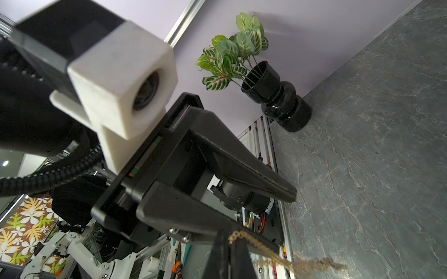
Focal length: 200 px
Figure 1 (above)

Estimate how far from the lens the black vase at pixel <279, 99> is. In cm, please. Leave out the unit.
49.4
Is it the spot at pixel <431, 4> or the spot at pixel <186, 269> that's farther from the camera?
spot at pixel <186, 269>
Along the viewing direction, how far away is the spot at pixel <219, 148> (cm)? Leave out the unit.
13.4
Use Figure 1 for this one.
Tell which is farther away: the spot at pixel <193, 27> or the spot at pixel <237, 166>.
spot at pixel <193, 27>
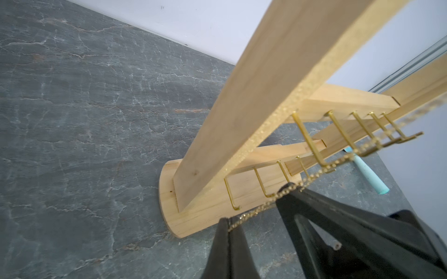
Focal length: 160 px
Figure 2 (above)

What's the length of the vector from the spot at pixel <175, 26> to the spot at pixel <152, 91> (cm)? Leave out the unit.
20.6
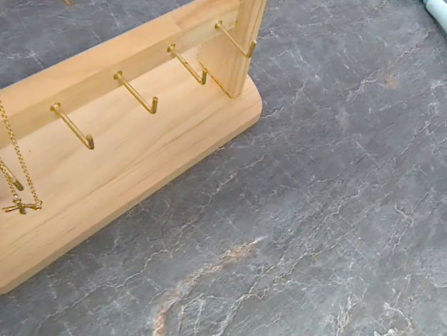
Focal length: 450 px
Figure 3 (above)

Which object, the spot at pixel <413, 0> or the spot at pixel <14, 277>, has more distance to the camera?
spot at pixel <413, 0>
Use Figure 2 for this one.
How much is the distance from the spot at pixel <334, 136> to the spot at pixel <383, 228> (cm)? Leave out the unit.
17.1
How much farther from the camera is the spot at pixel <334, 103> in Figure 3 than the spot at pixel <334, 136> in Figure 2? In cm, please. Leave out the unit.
20.3
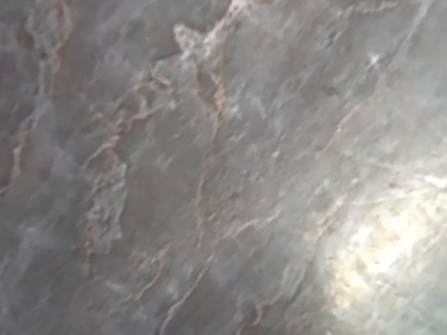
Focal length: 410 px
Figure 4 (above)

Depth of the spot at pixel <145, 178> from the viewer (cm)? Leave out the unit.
9.4
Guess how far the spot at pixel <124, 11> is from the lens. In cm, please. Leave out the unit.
9.1
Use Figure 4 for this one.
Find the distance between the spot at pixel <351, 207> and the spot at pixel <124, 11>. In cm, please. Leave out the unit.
6.5
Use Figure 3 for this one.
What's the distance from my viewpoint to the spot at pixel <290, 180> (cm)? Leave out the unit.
38.0
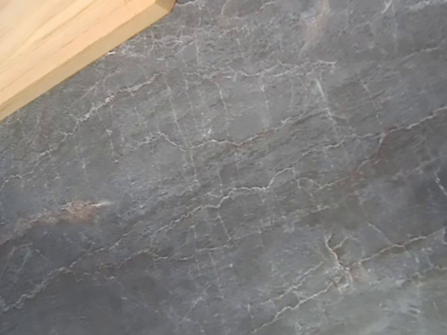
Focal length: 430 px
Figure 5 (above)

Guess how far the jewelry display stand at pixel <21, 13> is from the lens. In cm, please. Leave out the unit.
28.5
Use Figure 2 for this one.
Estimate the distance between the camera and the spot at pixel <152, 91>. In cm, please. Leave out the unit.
26.8
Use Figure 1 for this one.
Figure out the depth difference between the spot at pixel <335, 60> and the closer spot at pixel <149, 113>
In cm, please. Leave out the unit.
47.1
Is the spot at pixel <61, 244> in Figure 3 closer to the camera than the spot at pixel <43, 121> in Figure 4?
No
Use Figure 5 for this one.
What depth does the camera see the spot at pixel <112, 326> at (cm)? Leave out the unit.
24.5
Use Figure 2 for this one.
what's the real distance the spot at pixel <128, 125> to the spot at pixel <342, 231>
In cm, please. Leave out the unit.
24.9
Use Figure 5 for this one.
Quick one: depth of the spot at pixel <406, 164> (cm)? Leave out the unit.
16.8
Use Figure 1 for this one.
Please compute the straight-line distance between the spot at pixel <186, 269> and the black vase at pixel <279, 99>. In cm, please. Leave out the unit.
53.7
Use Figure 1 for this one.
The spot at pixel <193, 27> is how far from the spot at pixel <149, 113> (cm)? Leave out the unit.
51.5
